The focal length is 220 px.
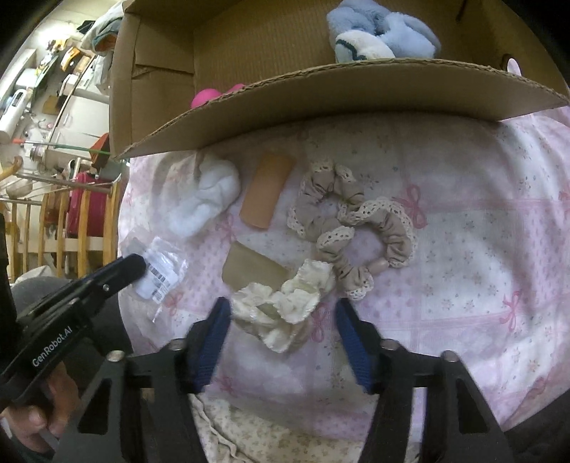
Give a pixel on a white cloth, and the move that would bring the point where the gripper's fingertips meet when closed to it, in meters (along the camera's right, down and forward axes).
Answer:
(210,201), offset (-0.050, -0.067, 0.011)

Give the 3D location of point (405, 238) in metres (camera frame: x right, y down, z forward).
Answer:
(0.065, -0.004, 0.103)

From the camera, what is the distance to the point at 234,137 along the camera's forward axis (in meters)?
0.157

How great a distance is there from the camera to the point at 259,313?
4.07 inches

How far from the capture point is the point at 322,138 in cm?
12.3

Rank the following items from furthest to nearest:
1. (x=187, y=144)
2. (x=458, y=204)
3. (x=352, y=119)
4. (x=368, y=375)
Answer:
(x=187, y=144)
(x=352, y=119)
(x=458, y=204)
(x=368, y=375)

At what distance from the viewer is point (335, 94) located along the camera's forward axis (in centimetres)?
7.8

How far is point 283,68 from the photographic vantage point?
13.3 centimetres

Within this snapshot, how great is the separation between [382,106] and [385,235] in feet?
0.237

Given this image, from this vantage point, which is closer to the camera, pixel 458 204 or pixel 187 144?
pixel 458 204

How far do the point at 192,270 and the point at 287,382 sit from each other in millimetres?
119

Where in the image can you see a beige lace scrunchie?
(356, 221)

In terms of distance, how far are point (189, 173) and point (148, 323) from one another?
15.9 centimetres

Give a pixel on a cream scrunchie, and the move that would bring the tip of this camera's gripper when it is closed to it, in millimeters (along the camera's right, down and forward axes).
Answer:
[281, 303], offset (-2, -11, -31)

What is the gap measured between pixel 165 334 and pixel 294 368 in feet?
0.441

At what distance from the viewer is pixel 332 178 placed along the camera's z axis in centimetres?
11.3

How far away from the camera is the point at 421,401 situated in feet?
0.276

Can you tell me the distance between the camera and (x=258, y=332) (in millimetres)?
105

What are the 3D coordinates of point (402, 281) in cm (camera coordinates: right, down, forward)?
(6.4, 1.9, 10.5)

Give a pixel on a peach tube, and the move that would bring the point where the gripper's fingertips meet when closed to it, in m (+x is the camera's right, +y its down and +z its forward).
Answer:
(265, 191), offset (-0.013, -0.073, 0.011)

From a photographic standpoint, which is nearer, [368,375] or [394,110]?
[368,375]
